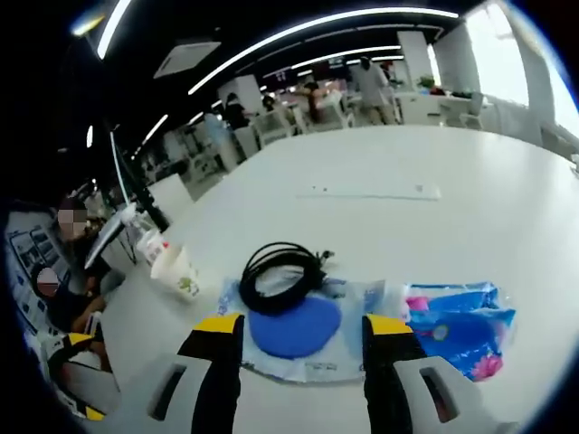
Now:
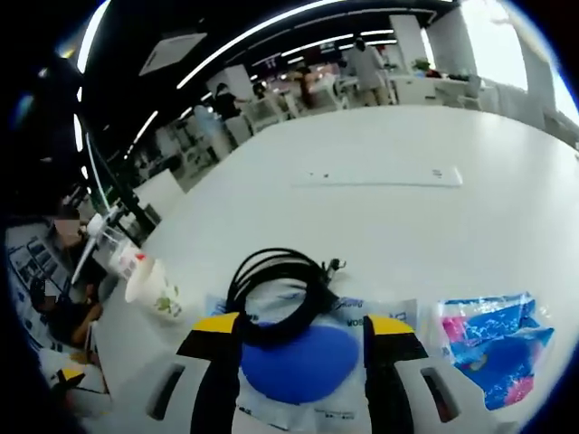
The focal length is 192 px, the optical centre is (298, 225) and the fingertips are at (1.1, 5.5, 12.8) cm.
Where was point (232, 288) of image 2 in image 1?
[245, 273]
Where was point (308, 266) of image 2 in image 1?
[306, 256]
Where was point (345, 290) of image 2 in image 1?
[334, 273]
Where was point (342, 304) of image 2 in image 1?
[330, 282]
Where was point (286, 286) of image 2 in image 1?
[289, 271]
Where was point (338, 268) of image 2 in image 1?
[328, 256]
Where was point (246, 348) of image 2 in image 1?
[254, 315]
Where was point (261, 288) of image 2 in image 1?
[268, 273]
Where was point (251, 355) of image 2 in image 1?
[258, 320]
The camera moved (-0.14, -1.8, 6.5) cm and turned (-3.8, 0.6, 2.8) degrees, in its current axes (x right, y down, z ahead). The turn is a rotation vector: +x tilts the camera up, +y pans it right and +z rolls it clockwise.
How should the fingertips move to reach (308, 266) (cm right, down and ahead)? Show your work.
In image 1: (306, 256)
Lens distortion: small
Without the rotation = (306, 256) rotated by (3.8, -0.6, -2.8) degrees = (305, 243)
Parallax in y = 243 − 266 = -23 px
Pixels from centre = 243 − 225 = 18 px
Depth = (focal length × move down − pixels from centre × move ahead) ÷ parallax = (192 × (-1.8) − 18 × 6.5) ÷ (-23) = (-345.6 − 117) ÷ (-23) = -462.6 ÷ (-23) = 20.1 cm
Right of the camera = (x − centre x) × depth ÷ focal length = (308 − 298) × 20.1 ÷ 192 = 1.0 cm
Down from the camera = (y − centre y) × depth ÷ focal length = (266 − 225) × 20.1 ÷ 192 = 4.3 cm
From the fingertips = (right, down, depth) − fingertips = (1.0, 4.3, 20.1) − (1.1, 5.5, 12.8) = (-0.1, -1.2, 7.3) cm
Is that point where the fingertips would close? no
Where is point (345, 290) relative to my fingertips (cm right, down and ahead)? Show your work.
In image 1: (334, 273)
Lens distortion: small
Without the rotation = (334, 273) rotated by (3.8, -0.6, -2.8) degrees = (333, 258)
Parallax in y = 258 − 290 = -32 px
Pixels from centre = 258 − 225 = 33 px
Depth = (focal length × move down − pixels from centre × move ahead) ÷ parallax = (192 × (-1.8) − 33 × 6.5) ÷ (-32) = (-345.6 − 214.5) ÷ (-32) = -560.1 ÷ (-32) = 17.5 cm
Right of the camera ≈ 4.5 cm
Down from the camera ≈ 6.3 cm
From the fingertips = (right, down, depth) − fingertips = (4.5, 6.3, 17.5) − (1.1, 5.5, 12.8) = (3.4, 0.8, 4.7) cm
Is that point where the fingertips would close? no
